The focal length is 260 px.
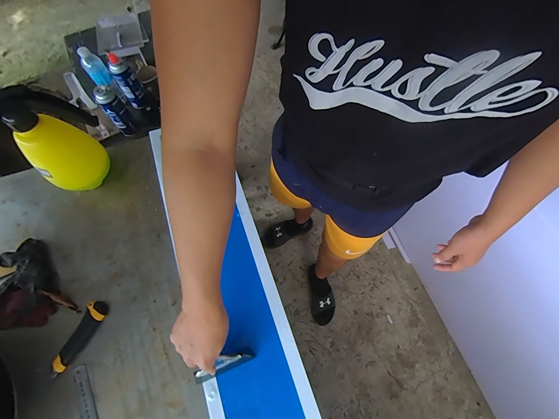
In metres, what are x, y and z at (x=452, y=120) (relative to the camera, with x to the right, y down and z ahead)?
(0.172, -0.088, 0.260)

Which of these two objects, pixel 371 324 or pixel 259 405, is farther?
pixel 371 324

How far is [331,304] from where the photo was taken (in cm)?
122.9

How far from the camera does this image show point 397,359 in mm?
1180

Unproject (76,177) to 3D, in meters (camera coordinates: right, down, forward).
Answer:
(-0.471, -0.073, 0.605)

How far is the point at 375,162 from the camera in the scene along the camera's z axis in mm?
361

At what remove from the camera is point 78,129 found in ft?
1.918

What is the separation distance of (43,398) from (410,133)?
30.92 inches

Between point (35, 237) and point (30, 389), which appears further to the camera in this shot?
point (35, 237)

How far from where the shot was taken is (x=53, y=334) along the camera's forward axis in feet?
1.804

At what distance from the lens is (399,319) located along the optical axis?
123.4 cm

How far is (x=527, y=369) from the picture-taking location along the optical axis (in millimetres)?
1029

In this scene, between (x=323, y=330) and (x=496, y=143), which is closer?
(x=496, y=143)

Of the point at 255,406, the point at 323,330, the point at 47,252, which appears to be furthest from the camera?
the point at 323,330

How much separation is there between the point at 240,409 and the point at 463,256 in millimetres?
536

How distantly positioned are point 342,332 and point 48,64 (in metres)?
2.816

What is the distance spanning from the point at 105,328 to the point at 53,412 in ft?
0.526

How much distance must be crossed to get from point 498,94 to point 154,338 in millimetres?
671

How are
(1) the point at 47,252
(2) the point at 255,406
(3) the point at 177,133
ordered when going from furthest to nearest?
(1) the point at 47,252
(2) the point at 255,406
(3) the point at 177,133

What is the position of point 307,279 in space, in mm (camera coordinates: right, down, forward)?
(144, 356, 1320)

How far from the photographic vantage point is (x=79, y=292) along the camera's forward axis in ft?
1.931

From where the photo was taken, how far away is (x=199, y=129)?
0.267m

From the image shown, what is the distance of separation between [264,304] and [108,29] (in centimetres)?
120.6
